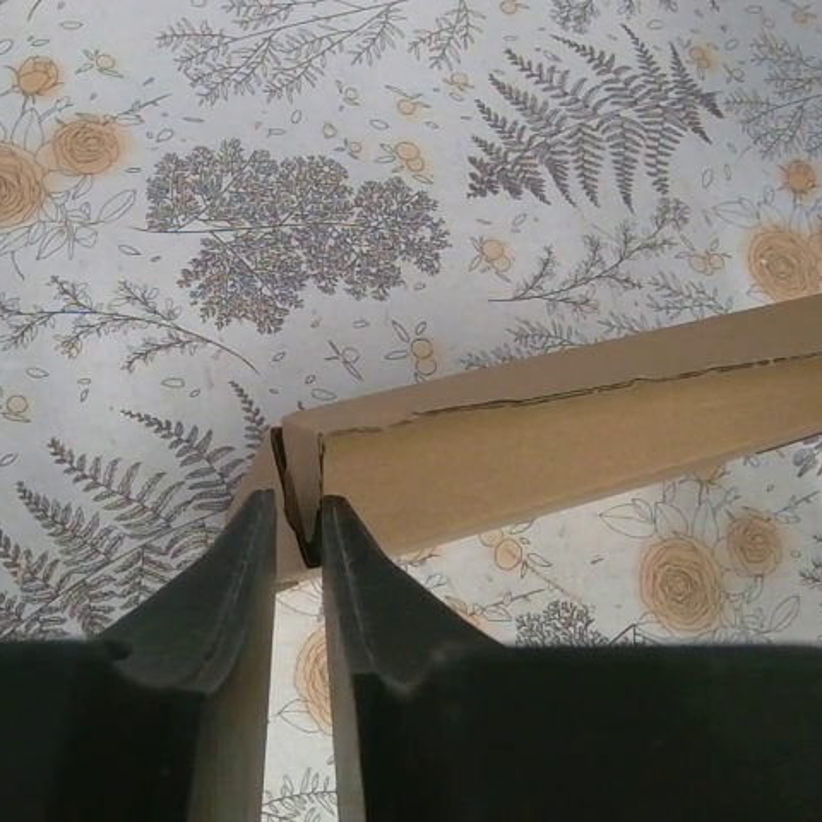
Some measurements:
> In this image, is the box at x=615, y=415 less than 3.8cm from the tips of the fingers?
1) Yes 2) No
2)
